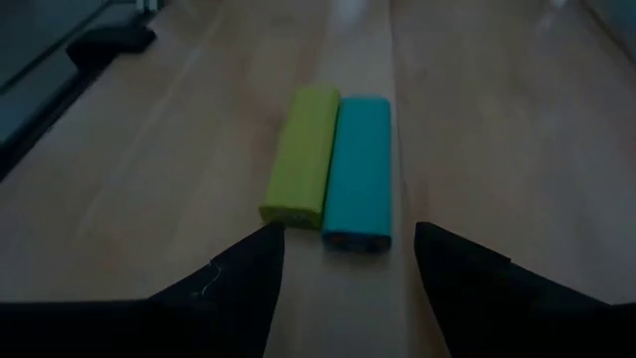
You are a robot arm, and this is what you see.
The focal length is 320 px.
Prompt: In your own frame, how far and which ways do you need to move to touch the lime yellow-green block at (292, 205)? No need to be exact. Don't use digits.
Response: Left by two centimetres; up by zero centimetres; forward by one centimetre

